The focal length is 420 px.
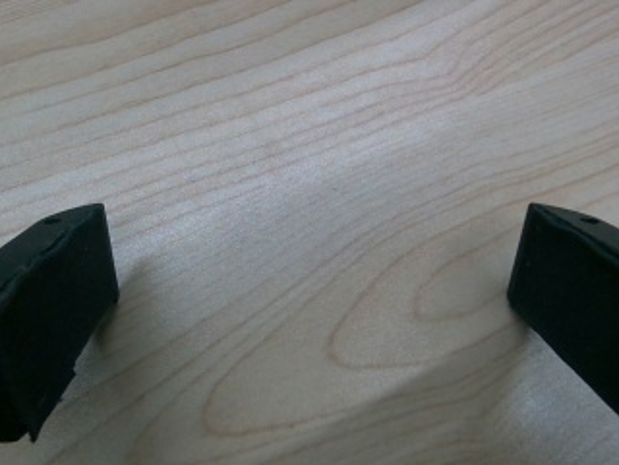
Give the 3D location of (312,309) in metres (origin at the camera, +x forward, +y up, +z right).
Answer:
(0.096, -0.018, 0.001)

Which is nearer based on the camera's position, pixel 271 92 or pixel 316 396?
pixel 316 396

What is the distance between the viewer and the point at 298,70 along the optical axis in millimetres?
123

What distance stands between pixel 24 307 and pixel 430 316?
0.080 m

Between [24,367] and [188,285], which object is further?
[188,285]

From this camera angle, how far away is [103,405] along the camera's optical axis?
86 millimetres

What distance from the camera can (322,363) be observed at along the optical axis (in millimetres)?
92

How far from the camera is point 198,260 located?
99 mm

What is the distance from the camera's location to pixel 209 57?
0.404 ft

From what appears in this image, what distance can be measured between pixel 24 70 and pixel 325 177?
0.309 ft

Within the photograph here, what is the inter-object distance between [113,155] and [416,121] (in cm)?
8.3

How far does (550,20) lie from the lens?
0.137 meters

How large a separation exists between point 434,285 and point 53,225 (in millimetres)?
82

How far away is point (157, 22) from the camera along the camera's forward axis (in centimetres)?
12.7

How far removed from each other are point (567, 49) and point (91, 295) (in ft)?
0.488

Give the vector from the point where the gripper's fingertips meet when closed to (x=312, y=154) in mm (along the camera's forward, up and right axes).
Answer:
(0, 23, -3)

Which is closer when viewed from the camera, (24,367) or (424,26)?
(24,367)

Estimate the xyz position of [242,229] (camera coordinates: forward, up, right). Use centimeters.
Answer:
(10.3, 0.1, -1.7)

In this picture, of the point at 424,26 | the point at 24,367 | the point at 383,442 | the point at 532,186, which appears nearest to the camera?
the point at 24,367

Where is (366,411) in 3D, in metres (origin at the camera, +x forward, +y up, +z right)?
(0.089, -0.038, 0.012)

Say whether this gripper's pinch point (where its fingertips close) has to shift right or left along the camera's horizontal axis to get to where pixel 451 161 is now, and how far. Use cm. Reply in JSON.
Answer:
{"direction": "right", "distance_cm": 3.5}

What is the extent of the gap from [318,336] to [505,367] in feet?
0.137

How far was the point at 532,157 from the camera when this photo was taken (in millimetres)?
116

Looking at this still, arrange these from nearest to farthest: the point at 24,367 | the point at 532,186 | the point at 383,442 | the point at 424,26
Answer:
the point at 24,367, the point at 383,442, the point at 532,186, the point at 424,26

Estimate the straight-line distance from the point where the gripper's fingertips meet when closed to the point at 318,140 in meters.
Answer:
0.027

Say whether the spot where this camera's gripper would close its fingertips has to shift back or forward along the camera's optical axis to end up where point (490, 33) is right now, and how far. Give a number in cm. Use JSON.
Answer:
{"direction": "forward", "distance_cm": 2.1}

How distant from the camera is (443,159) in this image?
0.374 ft
